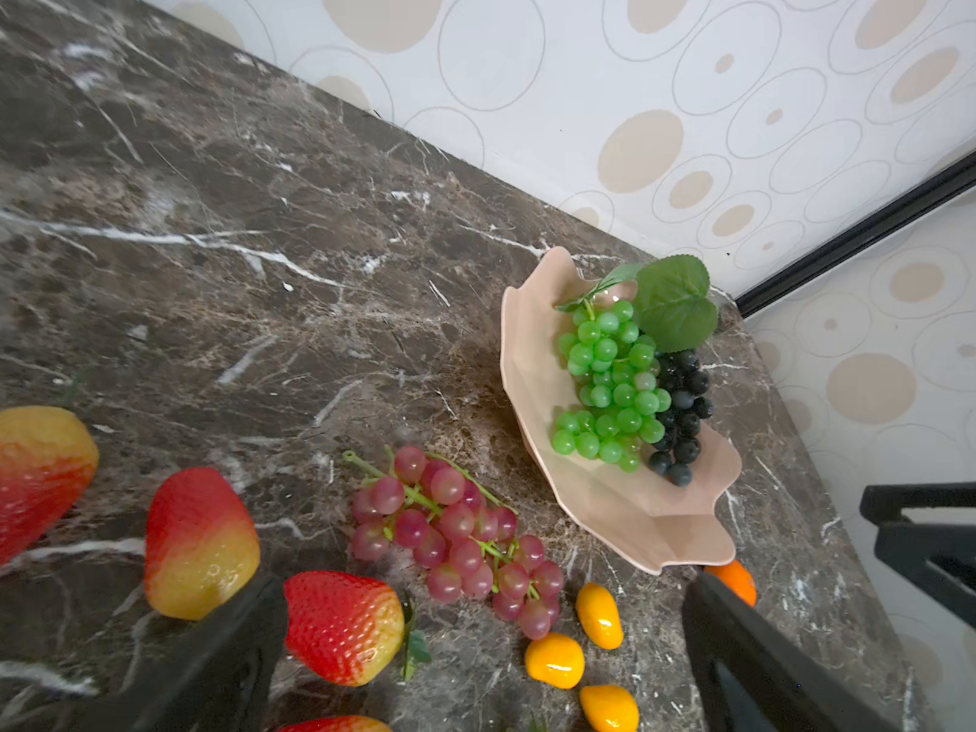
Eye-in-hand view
Should the TCP slide left or right to align with the strawberry at <342, 624>?
Answer: Left
What's the remaining forward stroke to the strawberry at <342, 624>?
Answer: 5.3 cm
Which direction, up or down in its own view, must the hand go to point right at the strawberry at <342, 624>?
Answer: Down
